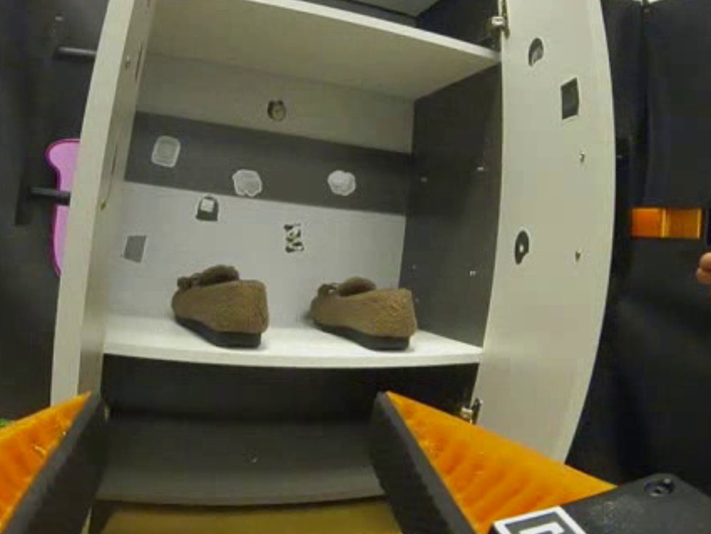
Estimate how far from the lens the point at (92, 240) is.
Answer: 0.255 m
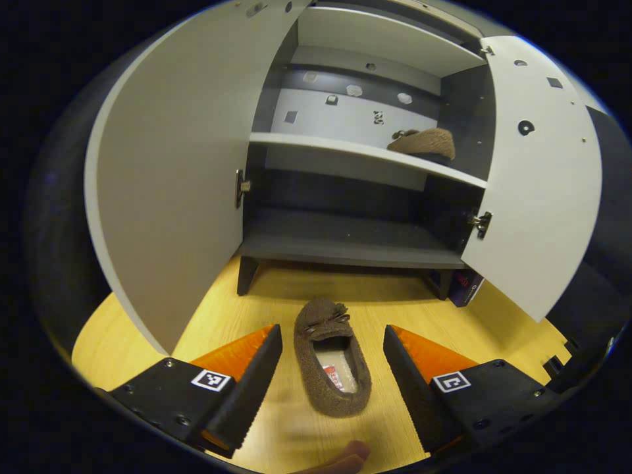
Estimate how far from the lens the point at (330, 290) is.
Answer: 0.434 m
